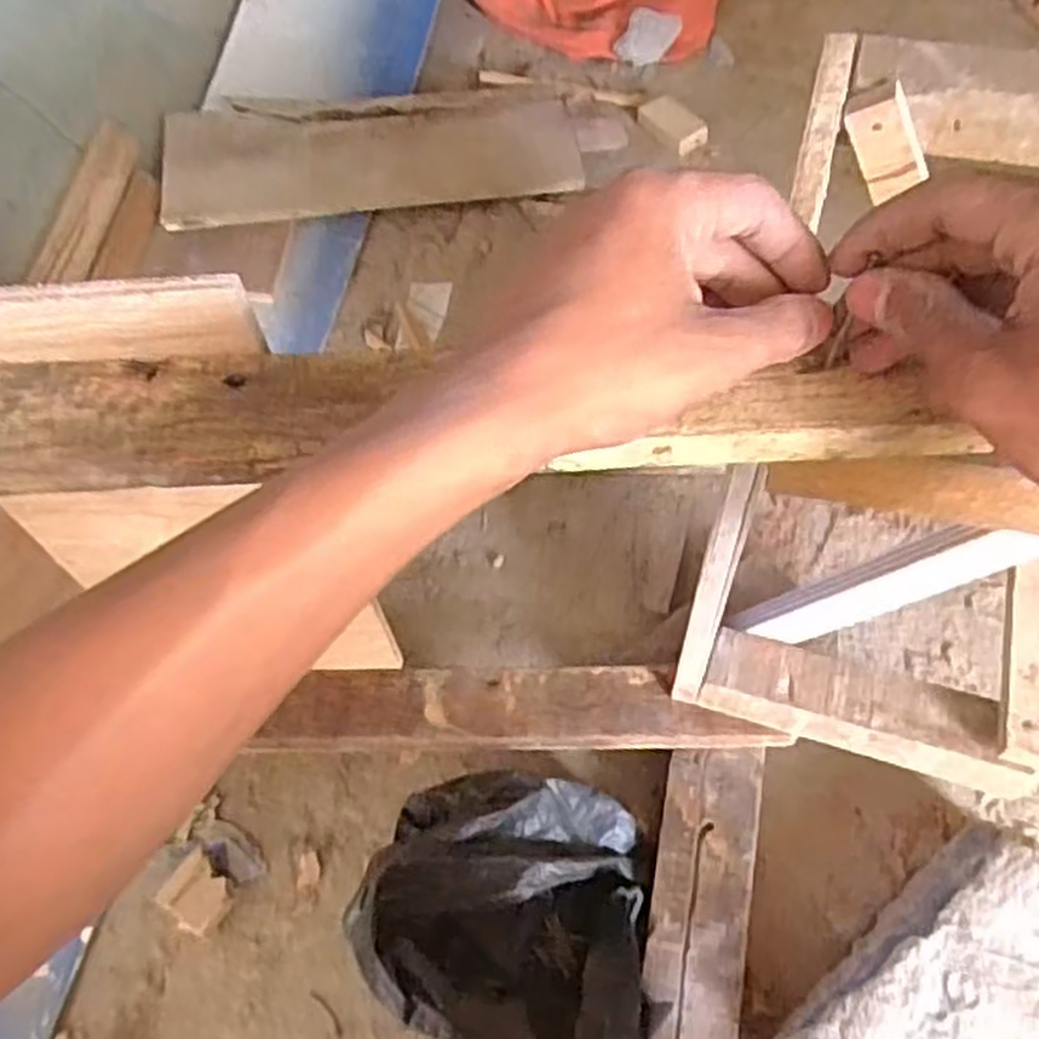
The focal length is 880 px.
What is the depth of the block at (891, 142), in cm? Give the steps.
Edges: (866, 88), (903, 192)
Actual span ≈ 5.8 cm
Span in the image = √((903 - 866)² + (192 - 88)²) = 110 px
Distance = focal length · actual span / span in the image = 880 · 5.8 / 110 = 46.4 cm
